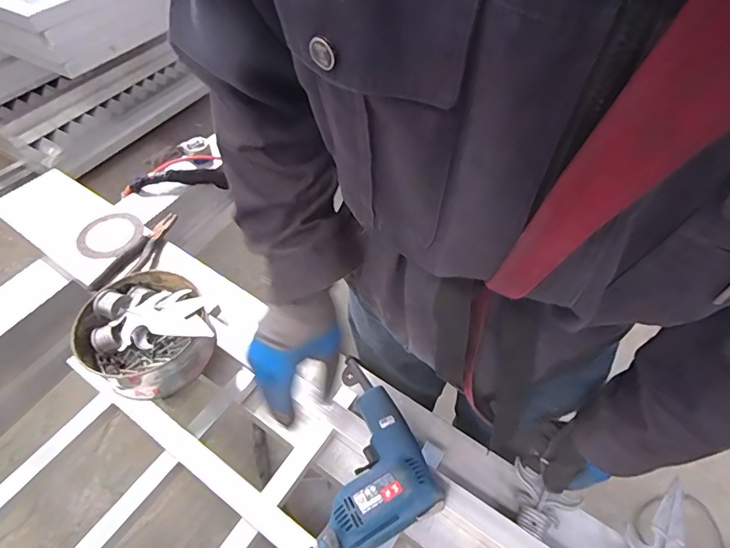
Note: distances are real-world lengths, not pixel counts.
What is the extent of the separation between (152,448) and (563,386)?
3.880ft

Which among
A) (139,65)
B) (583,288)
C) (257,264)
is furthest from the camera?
(139,65)

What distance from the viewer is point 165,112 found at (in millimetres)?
2098

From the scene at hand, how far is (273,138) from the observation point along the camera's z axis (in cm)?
40.2

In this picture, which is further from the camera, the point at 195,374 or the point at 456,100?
the point at 195,374

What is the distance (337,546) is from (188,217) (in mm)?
782

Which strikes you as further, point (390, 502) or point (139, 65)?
point (139, 65)

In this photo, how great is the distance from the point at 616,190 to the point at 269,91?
27.7cm

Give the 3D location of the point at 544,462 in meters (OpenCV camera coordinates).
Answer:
(0.221, 0.232, 0.546)

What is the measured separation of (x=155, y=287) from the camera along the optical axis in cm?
64.7

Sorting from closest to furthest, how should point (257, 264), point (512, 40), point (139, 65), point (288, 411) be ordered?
point (512, 40) → point (288, 411) → point (257, 264) → point (139, 65)

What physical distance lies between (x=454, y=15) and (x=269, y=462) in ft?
4.015

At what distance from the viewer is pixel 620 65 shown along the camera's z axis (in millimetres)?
166

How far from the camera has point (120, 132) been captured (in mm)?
1953

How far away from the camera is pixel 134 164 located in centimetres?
202.3

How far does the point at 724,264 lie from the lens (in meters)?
0.223

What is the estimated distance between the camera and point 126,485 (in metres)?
1.220

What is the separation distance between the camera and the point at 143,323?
0.580m

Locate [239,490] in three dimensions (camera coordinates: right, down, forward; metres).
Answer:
(-0.150, 0.256, 0.527)

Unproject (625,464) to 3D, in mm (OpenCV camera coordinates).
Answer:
(285, 209, 485)

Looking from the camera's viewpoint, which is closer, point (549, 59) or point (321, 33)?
point (549, 59)

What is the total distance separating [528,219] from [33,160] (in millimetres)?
2294

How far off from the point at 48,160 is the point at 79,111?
26.9cm
